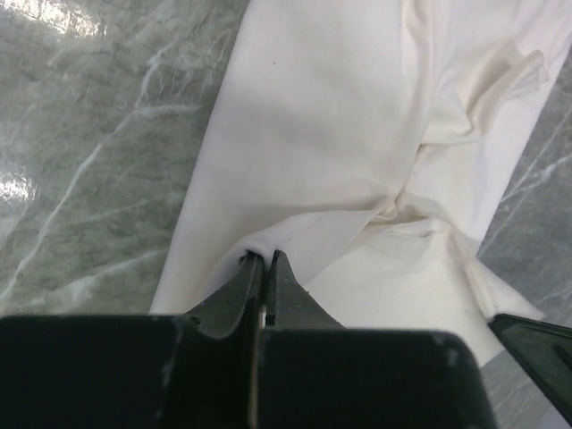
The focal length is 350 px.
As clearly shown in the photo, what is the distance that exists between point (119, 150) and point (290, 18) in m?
0.10

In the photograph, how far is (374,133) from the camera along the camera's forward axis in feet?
0.67

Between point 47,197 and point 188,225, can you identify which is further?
point 188,225

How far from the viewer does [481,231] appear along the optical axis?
28.4 cm

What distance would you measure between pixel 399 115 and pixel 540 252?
0.28 metres

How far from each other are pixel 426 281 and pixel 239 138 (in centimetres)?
17.4

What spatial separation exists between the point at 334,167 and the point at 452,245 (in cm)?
11.2

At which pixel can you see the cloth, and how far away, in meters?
(357, 134), 0.202 meters

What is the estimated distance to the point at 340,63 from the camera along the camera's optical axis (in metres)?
0.18

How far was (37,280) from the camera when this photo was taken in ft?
0.54

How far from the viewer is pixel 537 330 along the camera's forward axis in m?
0.22

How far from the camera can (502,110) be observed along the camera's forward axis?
0.25m

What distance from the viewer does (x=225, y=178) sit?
7.15 inches

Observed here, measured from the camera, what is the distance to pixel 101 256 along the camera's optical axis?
0.17m

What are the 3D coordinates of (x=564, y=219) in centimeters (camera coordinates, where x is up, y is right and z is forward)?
(-0.3, 29.5, 36.4)

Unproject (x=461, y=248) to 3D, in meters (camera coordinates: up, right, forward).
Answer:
(-0.022, 0.126, 0.248)

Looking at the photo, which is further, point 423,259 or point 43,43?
point 423,259

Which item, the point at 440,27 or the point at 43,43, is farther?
the point at 440,27
